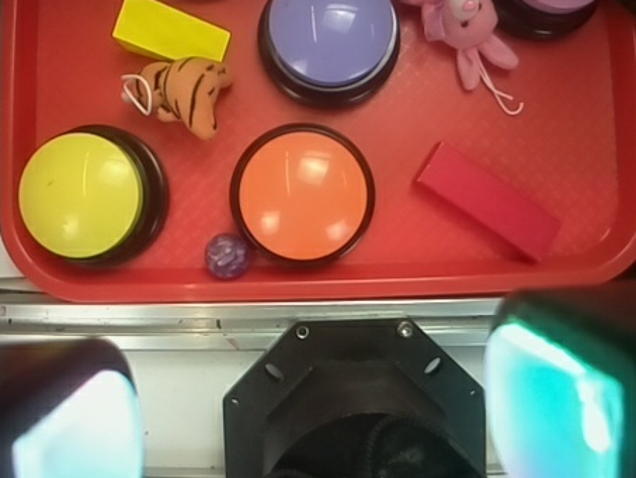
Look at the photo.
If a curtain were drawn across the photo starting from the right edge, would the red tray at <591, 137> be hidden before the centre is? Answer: Yes.
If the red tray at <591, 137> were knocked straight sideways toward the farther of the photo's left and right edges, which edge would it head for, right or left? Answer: Left.
